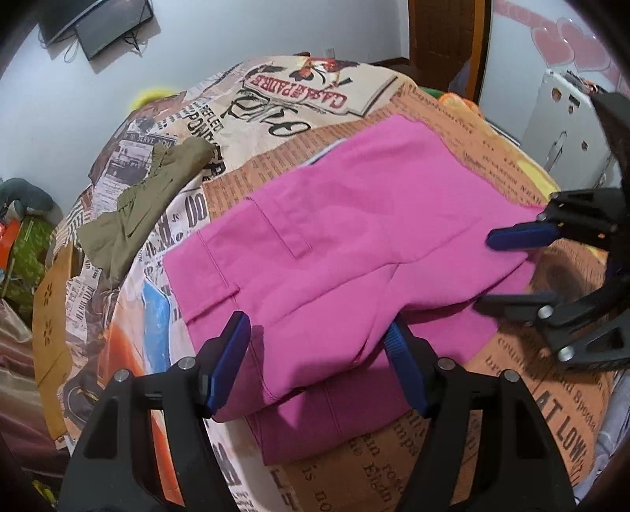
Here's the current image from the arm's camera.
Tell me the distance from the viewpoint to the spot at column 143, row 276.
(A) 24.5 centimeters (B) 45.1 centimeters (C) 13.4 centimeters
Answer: A
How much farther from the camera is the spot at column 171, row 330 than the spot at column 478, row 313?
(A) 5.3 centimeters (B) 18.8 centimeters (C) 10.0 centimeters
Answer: A
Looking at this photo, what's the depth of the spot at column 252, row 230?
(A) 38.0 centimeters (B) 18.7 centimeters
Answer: B
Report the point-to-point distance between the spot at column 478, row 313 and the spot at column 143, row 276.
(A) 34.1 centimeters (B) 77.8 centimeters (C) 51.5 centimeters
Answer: A
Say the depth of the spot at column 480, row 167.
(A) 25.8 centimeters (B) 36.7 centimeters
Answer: A
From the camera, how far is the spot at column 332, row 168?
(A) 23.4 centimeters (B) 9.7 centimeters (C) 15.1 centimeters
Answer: A
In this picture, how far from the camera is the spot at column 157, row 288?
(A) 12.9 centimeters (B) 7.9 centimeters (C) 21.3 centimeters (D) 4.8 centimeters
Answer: C
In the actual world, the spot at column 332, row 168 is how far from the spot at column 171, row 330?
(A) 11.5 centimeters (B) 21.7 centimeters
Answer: B
